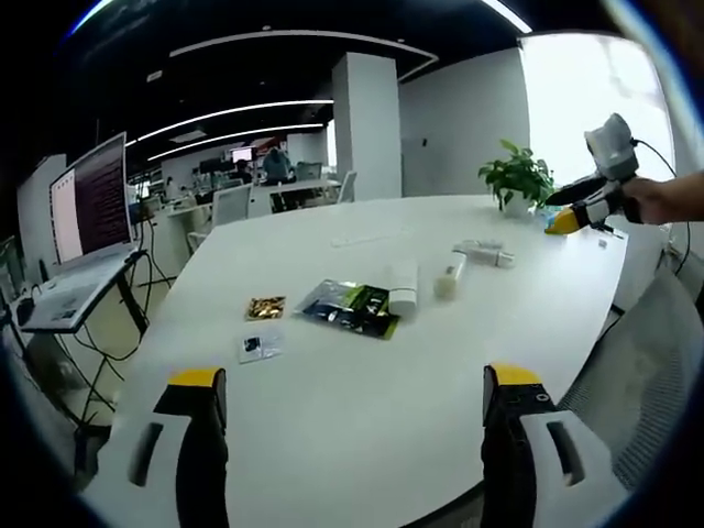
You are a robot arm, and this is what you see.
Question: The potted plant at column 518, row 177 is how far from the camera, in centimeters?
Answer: 78.8

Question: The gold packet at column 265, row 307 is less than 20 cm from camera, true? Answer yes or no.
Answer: no

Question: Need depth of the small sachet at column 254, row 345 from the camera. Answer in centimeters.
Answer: 28.5

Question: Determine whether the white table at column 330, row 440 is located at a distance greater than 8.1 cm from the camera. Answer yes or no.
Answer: yes

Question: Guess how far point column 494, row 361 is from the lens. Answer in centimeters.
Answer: 23.4

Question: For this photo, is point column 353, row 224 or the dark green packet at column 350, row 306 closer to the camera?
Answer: dark green packet at column 350, row 306

